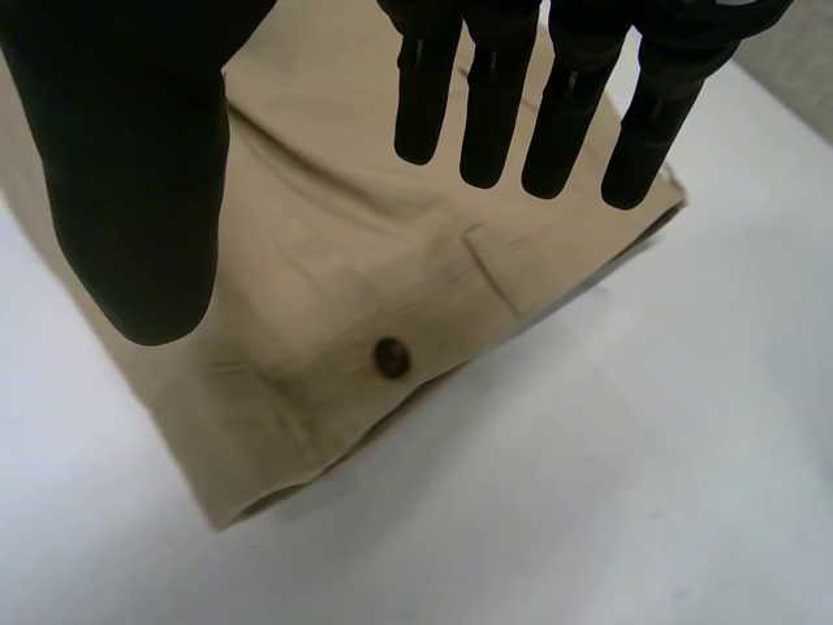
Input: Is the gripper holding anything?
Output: No, its black fingers are open and nothing is gripped between them.
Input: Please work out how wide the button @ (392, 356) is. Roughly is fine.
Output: approx. 0.02 m
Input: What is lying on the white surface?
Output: A tan garment, which looks like a pair of trousers or shorts, is lying on the white surface.
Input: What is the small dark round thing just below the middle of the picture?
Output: A button
